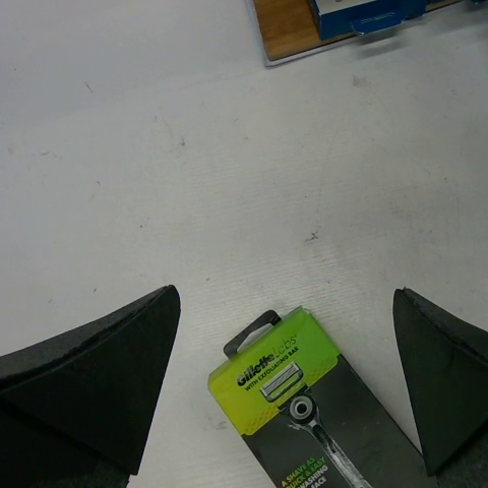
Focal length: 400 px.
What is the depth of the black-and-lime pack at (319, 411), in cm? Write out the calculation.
True size ≈ 9.4 cm
Edges: (258, 459), (360, 380)
Apparent size = √((360 - 258)² + (459 - 380)²) = 129 px
Distance = focal length · true size / apparent size = 400 · 9.4 / 129 = 29.1 cm
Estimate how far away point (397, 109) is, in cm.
40.2
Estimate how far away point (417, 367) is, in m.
0.122
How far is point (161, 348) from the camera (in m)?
0.132
